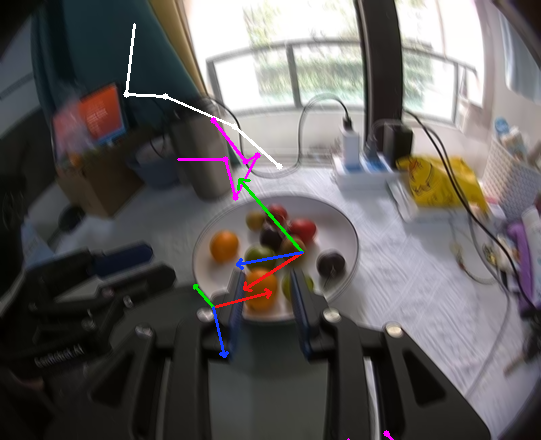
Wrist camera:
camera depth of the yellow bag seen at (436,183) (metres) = 0.197
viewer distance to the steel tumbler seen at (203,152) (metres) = 0.291
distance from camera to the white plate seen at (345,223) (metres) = 0.222
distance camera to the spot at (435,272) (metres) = 0.172
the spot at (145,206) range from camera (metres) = 0.379
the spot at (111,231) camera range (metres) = 0.336
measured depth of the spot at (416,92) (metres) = 1.259
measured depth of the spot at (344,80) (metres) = 1.387
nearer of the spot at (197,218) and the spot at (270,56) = spot at (197,218)
